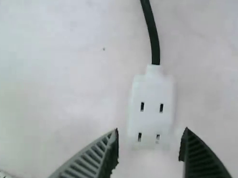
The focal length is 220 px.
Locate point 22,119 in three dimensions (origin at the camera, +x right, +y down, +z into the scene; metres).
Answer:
(-0.074, 0.024, 0.173)

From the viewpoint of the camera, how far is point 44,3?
0.463 feet

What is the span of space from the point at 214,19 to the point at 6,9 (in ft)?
0.431

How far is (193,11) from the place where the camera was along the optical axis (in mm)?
132

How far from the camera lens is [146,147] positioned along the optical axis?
0.166m

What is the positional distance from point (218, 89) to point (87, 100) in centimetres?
9.4

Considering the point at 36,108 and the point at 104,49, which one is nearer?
the point at 104,49

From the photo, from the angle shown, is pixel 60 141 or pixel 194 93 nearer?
pixel 194 93

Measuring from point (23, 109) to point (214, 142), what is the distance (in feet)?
0.482

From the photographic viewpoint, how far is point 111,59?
148 millimetres

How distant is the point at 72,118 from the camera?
16.7 centimetres

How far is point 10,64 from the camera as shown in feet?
0.520

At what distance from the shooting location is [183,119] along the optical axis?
156mm

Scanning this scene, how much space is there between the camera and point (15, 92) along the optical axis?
166 mm

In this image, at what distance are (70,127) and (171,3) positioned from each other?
114 millimetres

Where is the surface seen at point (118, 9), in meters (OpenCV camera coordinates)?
(0.000, -0.049, 0.137)

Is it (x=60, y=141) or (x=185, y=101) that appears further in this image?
(x=60, y=141)
